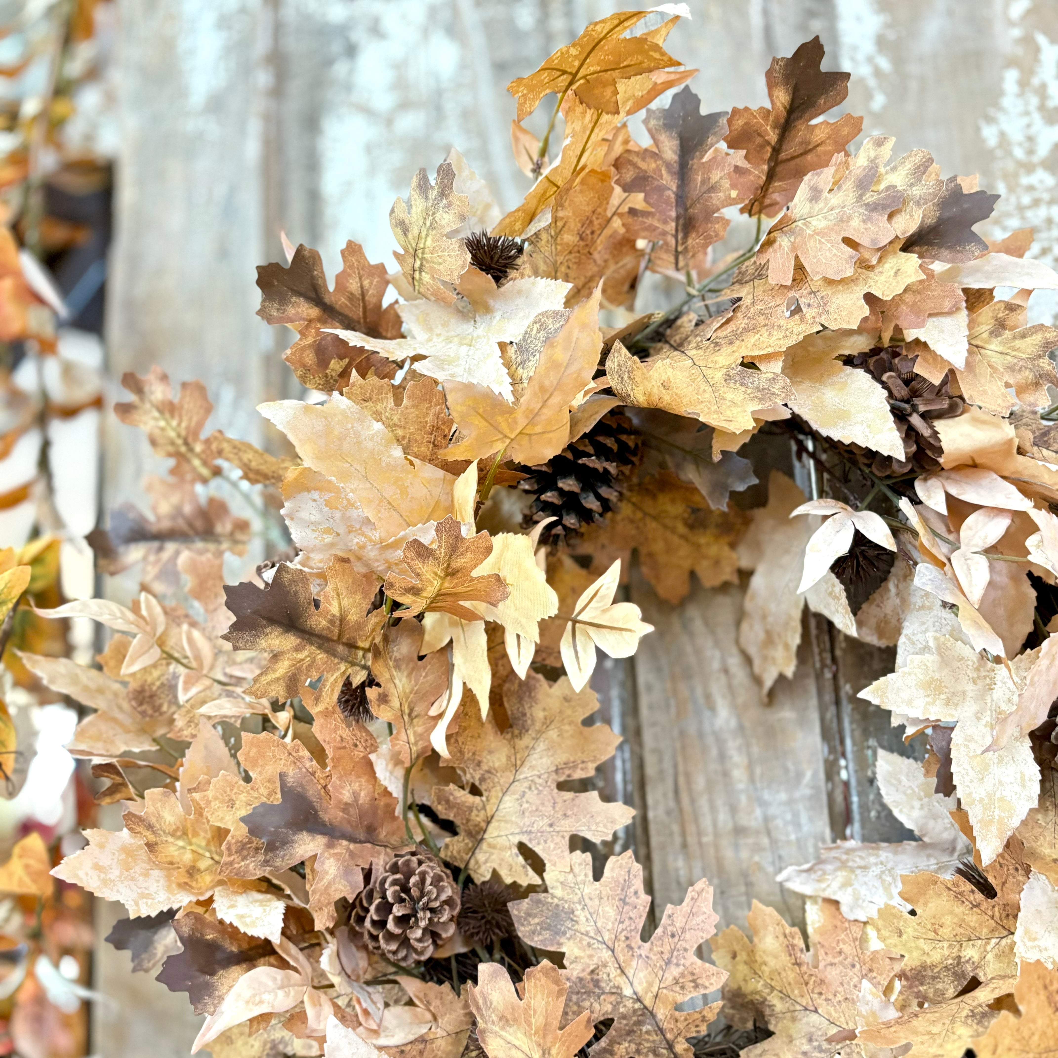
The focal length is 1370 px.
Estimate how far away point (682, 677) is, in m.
0.545
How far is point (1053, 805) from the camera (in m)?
0.450
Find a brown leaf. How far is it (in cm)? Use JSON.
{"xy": [528, 781], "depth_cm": 47.6}
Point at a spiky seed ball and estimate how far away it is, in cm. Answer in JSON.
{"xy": [486, 913], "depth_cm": 47.3}
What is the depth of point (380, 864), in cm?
45.3
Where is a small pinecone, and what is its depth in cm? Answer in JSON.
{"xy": [583, 478], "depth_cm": 48.4}
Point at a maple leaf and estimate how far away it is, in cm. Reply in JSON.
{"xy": [468, 330], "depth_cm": 45.9}
